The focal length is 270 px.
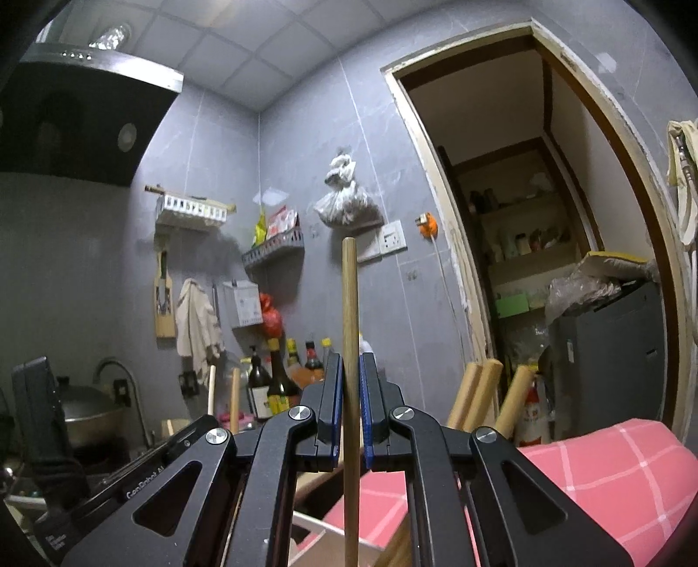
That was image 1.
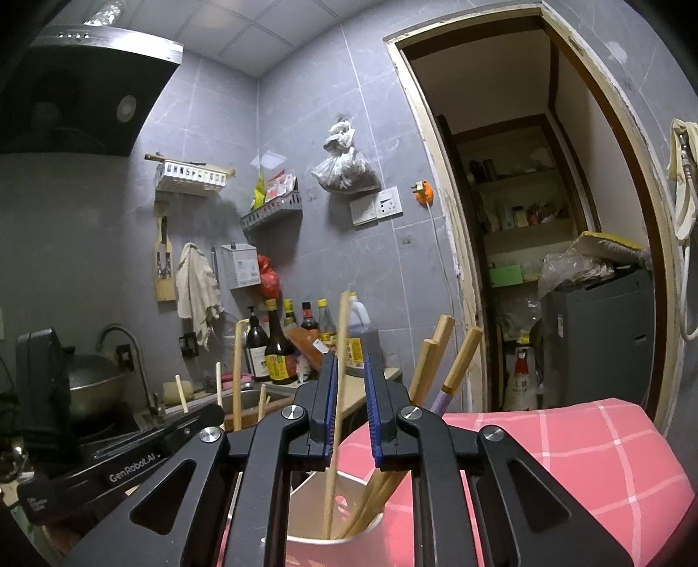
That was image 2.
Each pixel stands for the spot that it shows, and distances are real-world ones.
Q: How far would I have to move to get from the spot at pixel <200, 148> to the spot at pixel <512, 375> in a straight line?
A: approx. 2081 mm
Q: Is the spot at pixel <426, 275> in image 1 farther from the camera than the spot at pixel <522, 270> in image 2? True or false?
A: false
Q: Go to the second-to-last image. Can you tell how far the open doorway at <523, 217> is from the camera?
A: approx. 1625 mm
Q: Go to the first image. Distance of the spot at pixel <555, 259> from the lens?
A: approx. 1488 mm
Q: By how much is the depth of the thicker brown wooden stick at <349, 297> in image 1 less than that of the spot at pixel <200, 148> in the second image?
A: 731 mm
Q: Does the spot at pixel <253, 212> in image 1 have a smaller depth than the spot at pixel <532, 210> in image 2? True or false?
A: true
